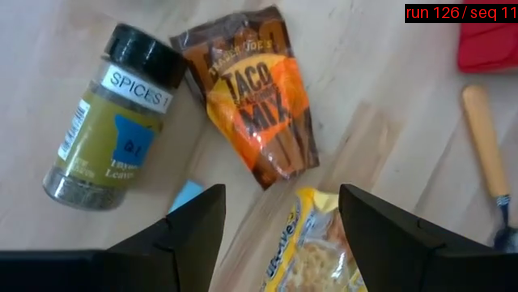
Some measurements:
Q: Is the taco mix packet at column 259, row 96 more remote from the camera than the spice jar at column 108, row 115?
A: yes
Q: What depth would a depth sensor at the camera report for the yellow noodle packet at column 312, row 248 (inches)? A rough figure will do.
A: About 7 inches from the camera.
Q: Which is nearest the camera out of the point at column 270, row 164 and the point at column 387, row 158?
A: I'd say the point at column 270, row 164.
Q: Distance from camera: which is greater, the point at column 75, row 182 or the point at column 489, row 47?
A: Looks like the point at column 489, row 47.
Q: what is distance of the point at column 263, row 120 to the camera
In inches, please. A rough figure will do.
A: The point at column 263, row 120 sits about 6 inches away.
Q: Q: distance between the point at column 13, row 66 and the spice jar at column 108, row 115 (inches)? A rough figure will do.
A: Roughly 4 inches.
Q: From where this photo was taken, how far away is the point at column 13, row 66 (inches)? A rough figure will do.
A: Depth: 7 inches.
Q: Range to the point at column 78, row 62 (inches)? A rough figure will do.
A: It's roughly 7 inches from the lens.
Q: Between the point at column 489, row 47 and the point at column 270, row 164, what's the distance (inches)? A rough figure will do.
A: Straight line: 7 inches.
